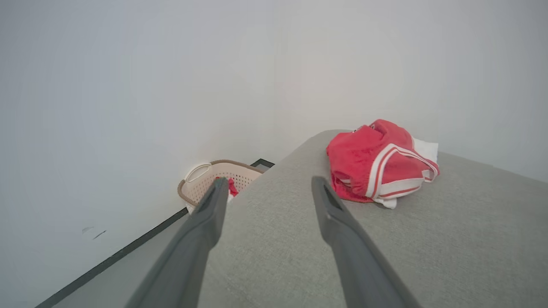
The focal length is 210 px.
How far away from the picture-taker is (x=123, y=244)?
59.1 cm

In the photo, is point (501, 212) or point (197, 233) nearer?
point (197, 233)

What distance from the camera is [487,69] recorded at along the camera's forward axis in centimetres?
44.2

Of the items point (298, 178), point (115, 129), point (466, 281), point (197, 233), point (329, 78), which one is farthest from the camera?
point (329, 78)

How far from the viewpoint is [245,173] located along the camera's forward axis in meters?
0.775

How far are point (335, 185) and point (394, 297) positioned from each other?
278 millimetres

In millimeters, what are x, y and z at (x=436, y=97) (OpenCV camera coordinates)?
(413, -128, 520)

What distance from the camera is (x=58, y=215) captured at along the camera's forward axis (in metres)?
0.436

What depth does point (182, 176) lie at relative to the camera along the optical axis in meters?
0.676

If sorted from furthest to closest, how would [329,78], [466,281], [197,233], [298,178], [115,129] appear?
[329,78]
[115,129]
[298,178]
[466,281]
[197,233]

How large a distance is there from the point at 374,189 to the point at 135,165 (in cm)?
55.8

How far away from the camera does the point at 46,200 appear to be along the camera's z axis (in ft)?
1.347

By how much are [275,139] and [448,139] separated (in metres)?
0.596

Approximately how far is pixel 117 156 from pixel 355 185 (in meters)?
0.531

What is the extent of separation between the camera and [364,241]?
0.067 metres

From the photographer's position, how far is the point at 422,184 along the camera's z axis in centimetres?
30.1

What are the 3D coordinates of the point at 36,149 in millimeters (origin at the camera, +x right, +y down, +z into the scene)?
(-448, 4, 376)

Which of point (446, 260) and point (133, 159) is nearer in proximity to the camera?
point (446, 260)

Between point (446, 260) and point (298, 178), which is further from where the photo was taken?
point (298, 178)

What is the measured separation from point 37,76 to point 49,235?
0.339 meters

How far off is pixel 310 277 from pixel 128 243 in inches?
24.36

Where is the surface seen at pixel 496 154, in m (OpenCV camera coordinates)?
(0.563, 0.018, 0.501)

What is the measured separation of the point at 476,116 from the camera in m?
0.490
